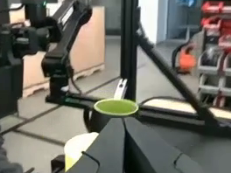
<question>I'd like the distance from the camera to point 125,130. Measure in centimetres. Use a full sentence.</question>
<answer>From where the picture was taken, point 125,130 is about 9.2 cm away.</answer>
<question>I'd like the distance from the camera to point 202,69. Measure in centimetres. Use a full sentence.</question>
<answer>From where the picture was taken, point 202,69 is about 207.7 cm away.</answer>
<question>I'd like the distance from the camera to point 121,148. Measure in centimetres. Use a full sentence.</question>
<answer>From where the picture was taken, point 121,148 is about 7.9 cm away.</answer>
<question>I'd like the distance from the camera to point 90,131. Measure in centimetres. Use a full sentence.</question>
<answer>From where the picture was taken, point 90,131 is about 53.6 cm away.</answer>
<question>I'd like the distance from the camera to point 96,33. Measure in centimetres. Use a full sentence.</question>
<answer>From where the picture was taken, point 96,33 is about 390.1 cm away.</answer>
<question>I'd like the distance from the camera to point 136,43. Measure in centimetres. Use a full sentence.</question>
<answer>From where the picture was taken, point 136,43 is about 70.0 cm away.</answer>
